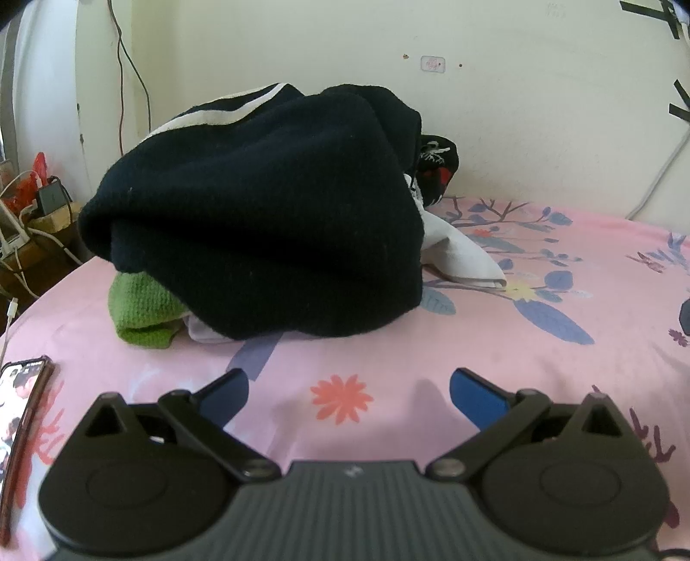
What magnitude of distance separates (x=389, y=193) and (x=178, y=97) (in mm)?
538

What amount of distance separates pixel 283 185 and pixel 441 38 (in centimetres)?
39.1

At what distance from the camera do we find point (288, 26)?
13.89 inches

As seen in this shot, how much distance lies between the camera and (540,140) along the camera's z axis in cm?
36.9

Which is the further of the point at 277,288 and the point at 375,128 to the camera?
the point at 375,128

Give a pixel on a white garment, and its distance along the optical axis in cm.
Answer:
[457,254], 24.4 cm

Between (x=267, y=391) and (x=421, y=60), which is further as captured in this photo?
(x=421, y=60)

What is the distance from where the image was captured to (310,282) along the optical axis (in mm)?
164

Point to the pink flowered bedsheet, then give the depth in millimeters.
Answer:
[539, 371], 169 millimeters

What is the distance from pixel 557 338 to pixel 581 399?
56 millimetres

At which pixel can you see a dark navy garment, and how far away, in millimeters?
(267,215), 135 millimeters

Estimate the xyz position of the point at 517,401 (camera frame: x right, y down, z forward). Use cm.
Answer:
(5.5, 3.5, 9.3)

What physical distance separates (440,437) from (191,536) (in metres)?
0.126

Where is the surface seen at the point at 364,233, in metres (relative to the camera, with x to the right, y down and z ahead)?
(0.006, -0.032, 0.160)

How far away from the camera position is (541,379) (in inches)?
6.43

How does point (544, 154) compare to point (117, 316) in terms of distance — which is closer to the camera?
point (117, 316)

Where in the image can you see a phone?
[19,414]

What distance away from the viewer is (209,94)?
1.440ft

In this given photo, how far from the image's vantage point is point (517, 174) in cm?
40.8

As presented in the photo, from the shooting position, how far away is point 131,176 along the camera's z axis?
0.124 meters

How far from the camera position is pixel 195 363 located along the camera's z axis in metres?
0.185
